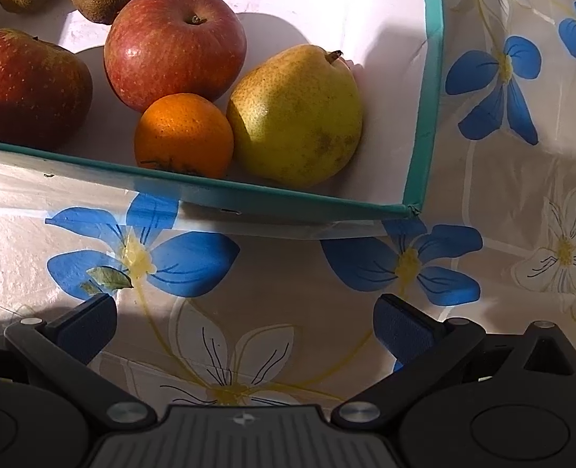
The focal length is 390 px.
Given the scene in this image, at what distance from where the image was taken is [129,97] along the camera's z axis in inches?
6.15

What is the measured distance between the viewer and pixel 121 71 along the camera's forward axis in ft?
0.480

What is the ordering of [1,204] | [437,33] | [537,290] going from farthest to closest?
[537,290] > [1,204] > [437,33]

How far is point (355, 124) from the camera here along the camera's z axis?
16.8 cm

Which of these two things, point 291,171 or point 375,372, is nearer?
point 291,171

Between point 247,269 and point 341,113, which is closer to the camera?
point 341,113

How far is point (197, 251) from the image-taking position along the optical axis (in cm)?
20.2

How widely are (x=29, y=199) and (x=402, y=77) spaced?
19.8 centimetres

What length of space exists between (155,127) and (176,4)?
6.2 centimetres

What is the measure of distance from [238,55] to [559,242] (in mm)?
262

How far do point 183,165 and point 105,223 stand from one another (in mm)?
78

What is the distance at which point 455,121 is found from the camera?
226mm

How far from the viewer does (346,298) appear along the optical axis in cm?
21.7

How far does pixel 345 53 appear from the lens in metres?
0.217

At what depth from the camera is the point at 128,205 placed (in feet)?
0.642

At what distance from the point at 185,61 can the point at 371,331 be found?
0.564 feet

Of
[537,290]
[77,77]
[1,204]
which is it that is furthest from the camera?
[537,290]

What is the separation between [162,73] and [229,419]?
139 millimetres

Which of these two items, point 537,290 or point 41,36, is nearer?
point 41,36

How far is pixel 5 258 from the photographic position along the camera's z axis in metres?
0.183

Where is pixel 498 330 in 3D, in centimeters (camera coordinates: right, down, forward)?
(14.6, 6.8, 23.8)

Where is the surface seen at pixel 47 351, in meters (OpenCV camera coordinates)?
(-0.046, 0.024, 0.064)

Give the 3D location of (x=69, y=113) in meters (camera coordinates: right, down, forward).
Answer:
(-0.096, -0.053, 0.150)
